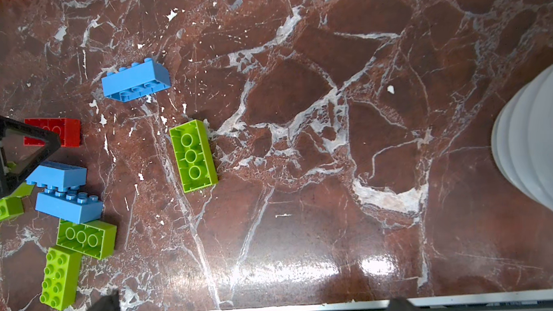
Prompt: Poking the red lego at pixel (65,126) so it drifts toward the green brick at pixel (188,135): left or right side, as the camera sees it?
(A) right (B) left
Response: (B) left

Prompt: If the red lego at pixel (65,126) were mistakenly moved to exactly where the green brick at pixel (188,135) is, would it shift to the right or left?
(A) left (B) right
Response: (B) right

Prompt: To shove the studded blue brick at pixel (140,80) toward the middle of the image, which side of it do you press on, right or left?
(A) left (B) right
Response: (A) left

